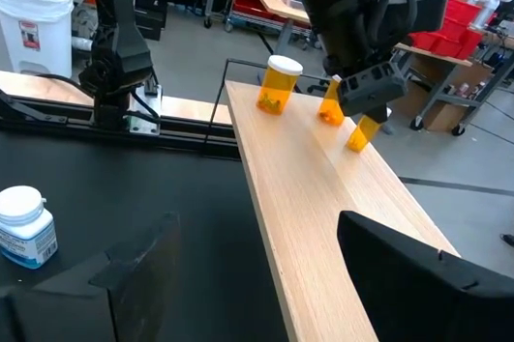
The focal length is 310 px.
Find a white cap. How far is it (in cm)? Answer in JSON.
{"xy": [281, 63], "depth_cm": 39.4}
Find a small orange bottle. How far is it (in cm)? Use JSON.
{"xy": [330, 113], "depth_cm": 43.9}
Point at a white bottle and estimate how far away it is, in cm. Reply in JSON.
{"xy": [20, 219], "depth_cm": 29.3}
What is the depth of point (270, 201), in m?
0.289
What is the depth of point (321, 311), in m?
0.217
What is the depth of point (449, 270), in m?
0.063
